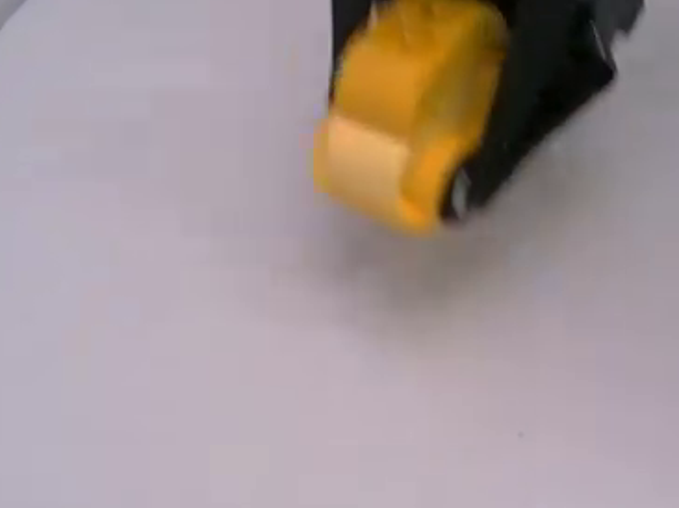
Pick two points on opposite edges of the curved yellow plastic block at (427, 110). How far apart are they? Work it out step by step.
Real span ≈ 5.1 cm
Edges: (336, 80), (480, 128)
Apparent span = √((480 - 336)² + (128 - 80)²) = 152 px
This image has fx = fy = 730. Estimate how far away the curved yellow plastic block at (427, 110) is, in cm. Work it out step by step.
Distance from the camera = focal length · real span / apparent span = 730 · 5.1 / 152 = 24.5 cm
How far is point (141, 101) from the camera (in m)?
0.415
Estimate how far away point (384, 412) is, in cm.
27.7
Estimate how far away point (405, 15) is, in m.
0.245
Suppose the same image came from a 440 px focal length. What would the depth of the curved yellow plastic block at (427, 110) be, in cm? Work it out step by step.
Distance from the camera = focal length · real span / apparent span = 440 · 5.1 / 152 = 14.8 cm
